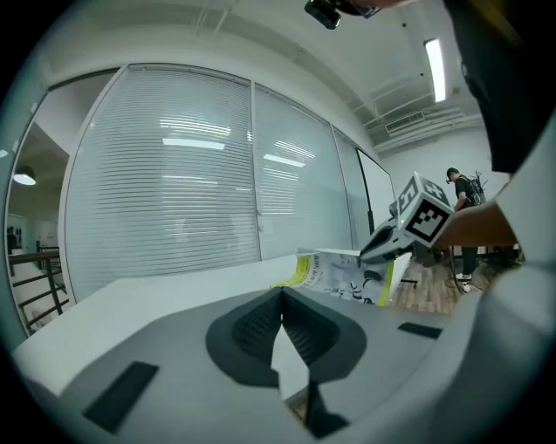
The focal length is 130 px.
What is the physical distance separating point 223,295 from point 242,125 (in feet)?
3.129

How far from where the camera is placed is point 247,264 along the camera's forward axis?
679 mm

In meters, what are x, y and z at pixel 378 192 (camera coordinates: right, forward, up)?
(0.986, 1.094, 0.292)

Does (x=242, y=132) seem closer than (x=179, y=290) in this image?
No

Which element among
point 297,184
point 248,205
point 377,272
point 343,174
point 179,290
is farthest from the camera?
point 343,174

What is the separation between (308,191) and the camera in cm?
101.5

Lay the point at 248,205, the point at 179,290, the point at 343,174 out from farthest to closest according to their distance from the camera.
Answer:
the point at 343,174 > the point at 248,205 > the point at 179,290

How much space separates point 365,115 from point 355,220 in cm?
240.7

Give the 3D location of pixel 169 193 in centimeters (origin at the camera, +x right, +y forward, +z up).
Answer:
(-51.1, 51.3, 13.5)

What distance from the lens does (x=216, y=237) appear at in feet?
2.040

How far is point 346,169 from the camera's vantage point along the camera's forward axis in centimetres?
142.8

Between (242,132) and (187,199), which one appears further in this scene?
(242,132)

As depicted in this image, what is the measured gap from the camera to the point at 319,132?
4.016ft

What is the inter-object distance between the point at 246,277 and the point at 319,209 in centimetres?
82.5

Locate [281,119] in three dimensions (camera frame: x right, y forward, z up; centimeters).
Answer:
(2.8, 93.9, 86.7)

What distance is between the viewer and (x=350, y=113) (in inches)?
73.35

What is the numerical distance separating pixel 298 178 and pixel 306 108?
0.894m

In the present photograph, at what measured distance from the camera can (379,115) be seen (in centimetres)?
182.2

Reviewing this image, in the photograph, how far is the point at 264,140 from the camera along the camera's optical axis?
83.0 cm

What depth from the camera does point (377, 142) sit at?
227.7cm

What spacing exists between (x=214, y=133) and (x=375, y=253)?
92.1cm

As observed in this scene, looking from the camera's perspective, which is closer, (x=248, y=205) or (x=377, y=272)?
(x=377, y=272)

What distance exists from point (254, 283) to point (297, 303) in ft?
1.206
